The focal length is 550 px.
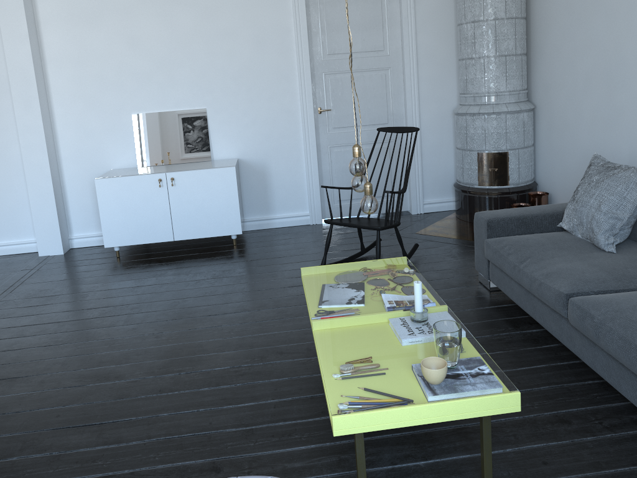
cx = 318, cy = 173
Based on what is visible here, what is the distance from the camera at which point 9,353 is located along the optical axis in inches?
125

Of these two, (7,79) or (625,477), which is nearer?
(625,477)

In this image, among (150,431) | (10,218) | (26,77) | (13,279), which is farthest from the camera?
(10,218)

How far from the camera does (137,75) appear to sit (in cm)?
513

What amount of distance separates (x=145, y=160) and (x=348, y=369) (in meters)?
6.17

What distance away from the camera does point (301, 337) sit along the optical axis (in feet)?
10.1

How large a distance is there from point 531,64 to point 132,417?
4336 mm

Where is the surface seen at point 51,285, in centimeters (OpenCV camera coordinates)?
(-209, 88, 429)

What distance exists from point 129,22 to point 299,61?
1608mm

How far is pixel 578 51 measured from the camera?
426 centimetres

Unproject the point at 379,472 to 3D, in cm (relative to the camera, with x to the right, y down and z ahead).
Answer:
(22, 108, 199)

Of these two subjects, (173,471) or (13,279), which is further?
(13,279)

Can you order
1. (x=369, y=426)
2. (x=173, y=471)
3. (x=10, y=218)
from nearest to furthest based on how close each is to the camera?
1. (x=369, y=426)
2. (x=173, y=471)
3. (x=10, y=218)

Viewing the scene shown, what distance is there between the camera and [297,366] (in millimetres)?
2770

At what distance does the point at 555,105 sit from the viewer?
15.3 ft

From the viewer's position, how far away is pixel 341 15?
17.3 feet

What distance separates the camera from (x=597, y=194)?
122 inches

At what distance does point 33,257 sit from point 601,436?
4804 mm

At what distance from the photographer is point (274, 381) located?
8.69 feet

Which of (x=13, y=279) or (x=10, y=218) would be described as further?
(x=10, y=218)

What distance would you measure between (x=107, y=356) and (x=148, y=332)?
0.31 metres

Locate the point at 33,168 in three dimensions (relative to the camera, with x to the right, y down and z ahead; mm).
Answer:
(-2586, -48, 4977)

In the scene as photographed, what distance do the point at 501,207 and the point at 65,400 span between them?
3771 millimetres
